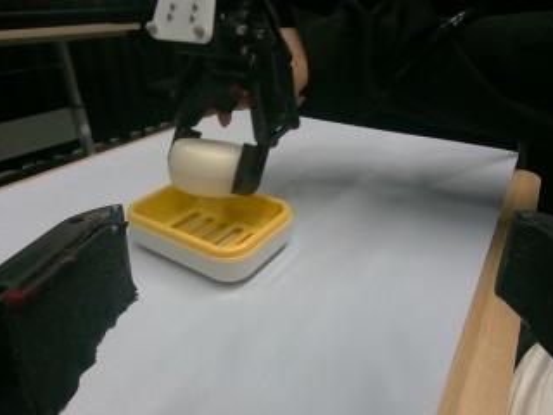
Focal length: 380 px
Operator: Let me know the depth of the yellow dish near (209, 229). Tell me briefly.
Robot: The yellow dish near (209, 229) has a depth from the camera of 0.346 metres.
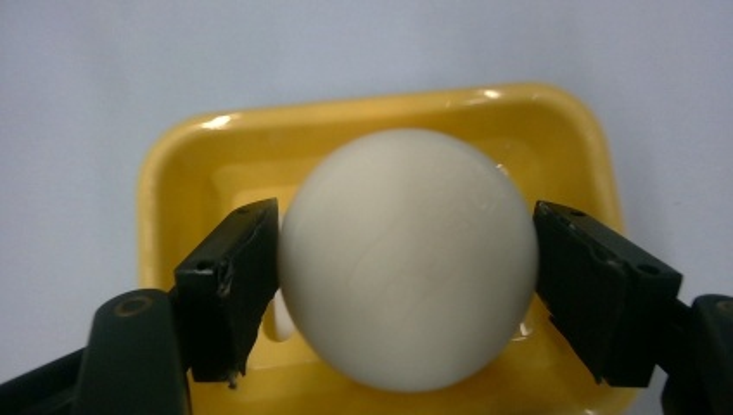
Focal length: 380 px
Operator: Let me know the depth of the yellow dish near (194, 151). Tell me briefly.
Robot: The yellow dish near (194, 151) has a depth from the camera of 0.108 metres.
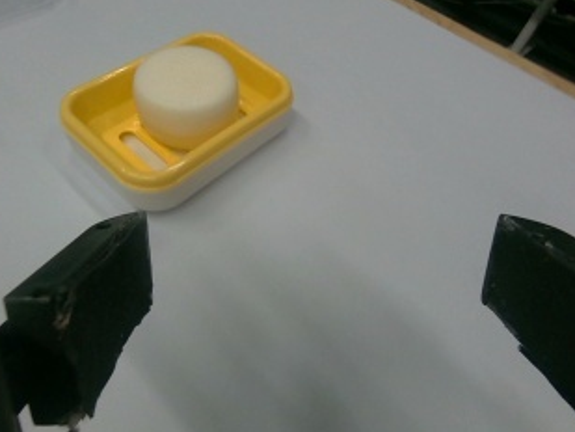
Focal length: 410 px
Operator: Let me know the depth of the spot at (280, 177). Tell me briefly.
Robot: The spot at (280, 177) has a depth from the camera of 0.269 metres.
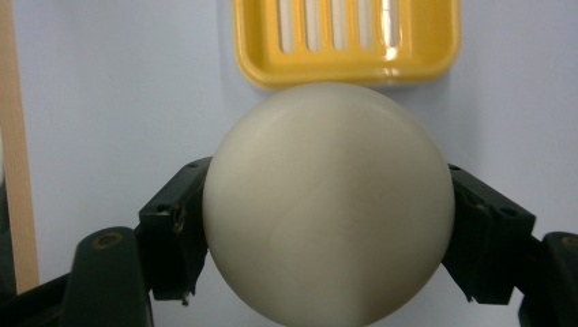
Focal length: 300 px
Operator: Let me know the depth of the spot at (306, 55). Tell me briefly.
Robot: The spot at (306, 55) has a depth from the camera of 0.191 metres.
